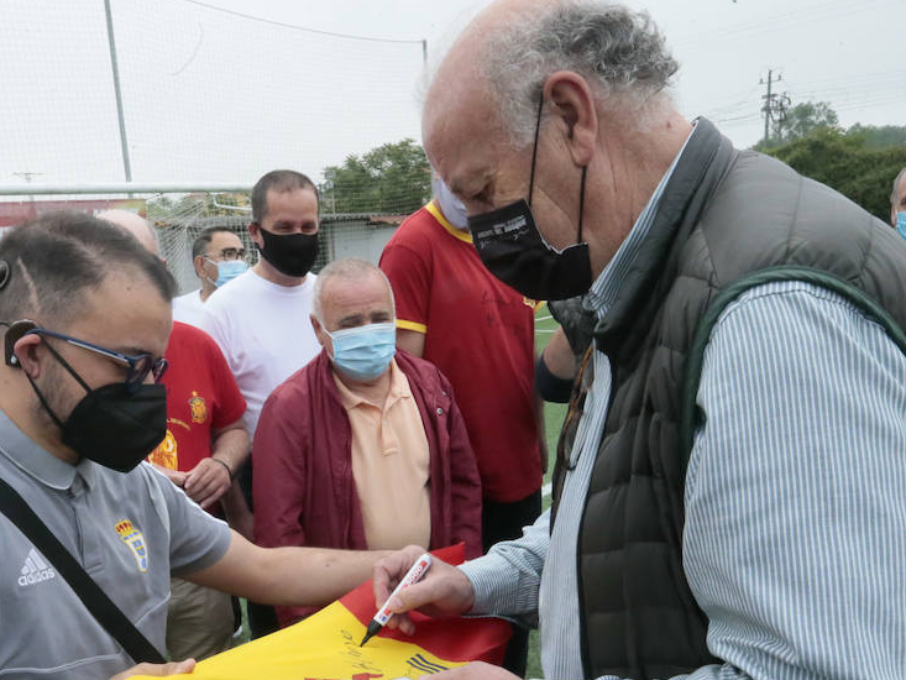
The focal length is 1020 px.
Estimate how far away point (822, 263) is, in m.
0.761
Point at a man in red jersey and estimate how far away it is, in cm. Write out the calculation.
Pixel: (475, 362)
Opposite edges: (434, 176), (525, 671)
Size in the image = √((525 − 434)² + (671 − 176)²) = 503 px
Real size ≈ 100.4 cm
Distance = focal length × real size / size in the image = 1020 × 100.4 / 503 = 203.6 cm
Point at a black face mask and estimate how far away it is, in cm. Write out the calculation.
Pixel: (529, 245)
Opposite edges: (539, 95), (550, 298)
Size in the image = √((550 − 539)² + (298 − 95)²) = 203 px
Real size ≈ 19.1 cm
Distance = focal length × real size / size in the image = 1020 × 19.1 / 203 = 96.0 cm
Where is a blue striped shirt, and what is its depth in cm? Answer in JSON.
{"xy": [763, 591], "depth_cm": 75.0}
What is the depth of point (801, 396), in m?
0.740
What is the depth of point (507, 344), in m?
2.029
